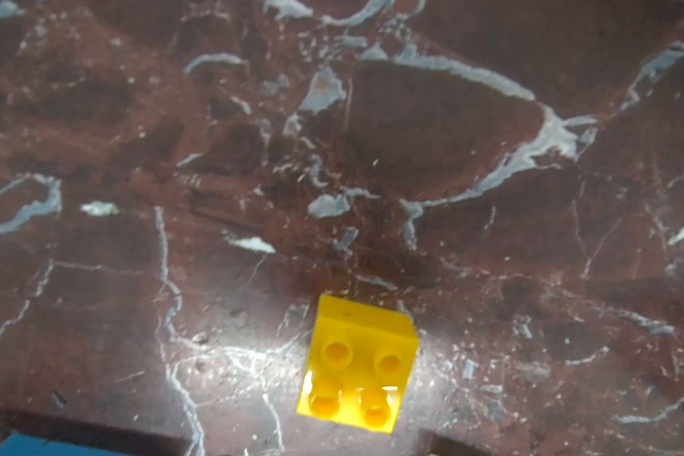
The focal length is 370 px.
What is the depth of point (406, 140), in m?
0.11
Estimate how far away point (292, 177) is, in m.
0.12
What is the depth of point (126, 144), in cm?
11.3
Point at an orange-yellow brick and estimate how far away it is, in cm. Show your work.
Location: (363, 340)
Edge pixels: (309, 353), (409, 376)
Size in pixels = √((409 − 309)² + (376 − 353)²) = 103 px
Physical size ≈ 3.1 cm
Distance = focal length × physical size ÷ size in pixels = 370 × 3.1 ÷ 103 = 11.1 cm
